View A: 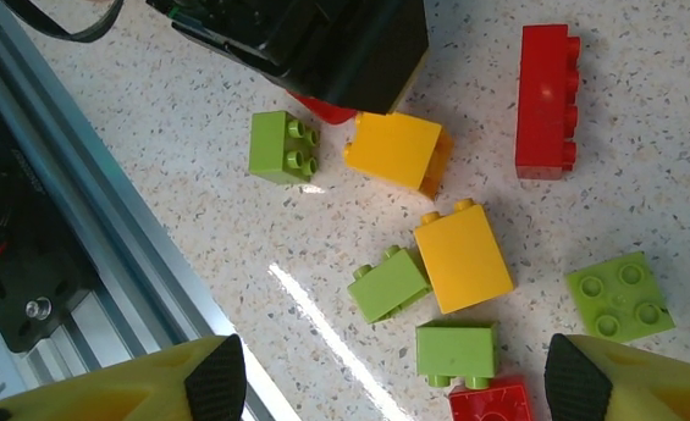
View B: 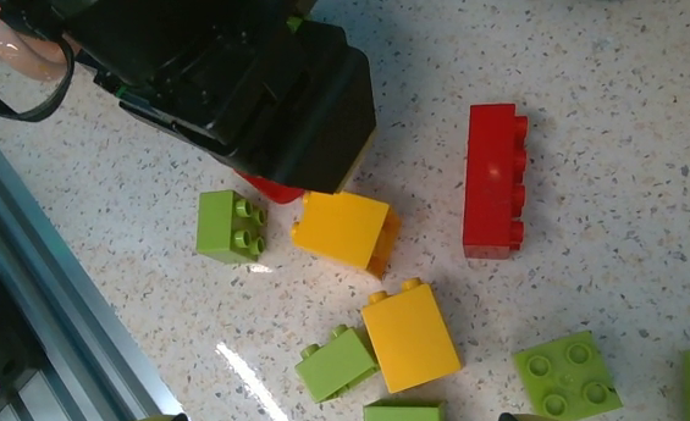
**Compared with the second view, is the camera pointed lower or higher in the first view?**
lower

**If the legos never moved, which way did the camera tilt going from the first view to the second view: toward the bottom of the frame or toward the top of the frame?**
toward the top of the frame

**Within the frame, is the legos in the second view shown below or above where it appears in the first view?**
below

